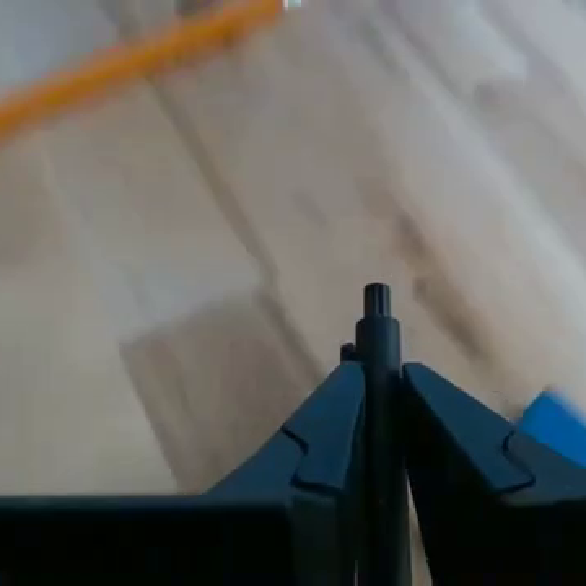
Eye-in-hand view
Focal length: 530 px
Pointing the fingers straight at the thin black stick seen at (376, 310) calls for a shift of 0cm to the left and 1cm up.
